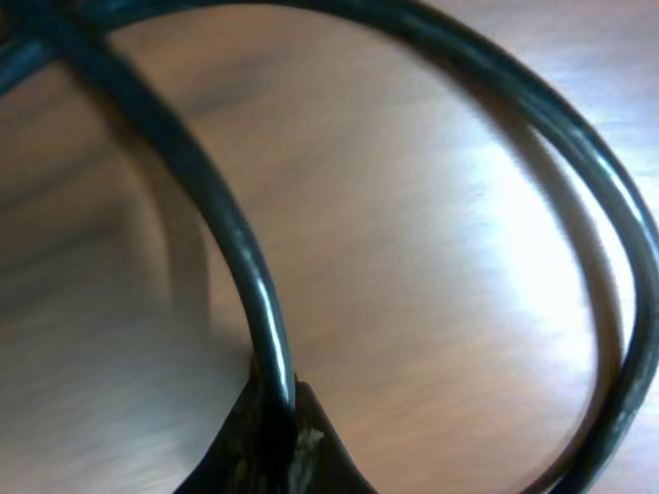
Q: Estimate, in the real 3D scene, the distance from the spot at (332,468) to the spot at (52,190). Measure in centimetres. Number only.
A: 6.3
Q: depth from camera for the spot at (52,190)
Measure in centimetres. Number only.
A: 7.1
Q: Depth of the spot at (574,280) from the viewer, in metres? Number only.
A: 0.100
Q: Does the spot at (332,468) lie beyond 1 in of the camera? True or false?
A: true
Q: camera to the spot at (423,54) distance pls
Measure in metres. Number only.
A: 0.075
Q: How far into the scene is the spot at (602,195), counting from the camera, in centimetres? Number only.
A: 8.9
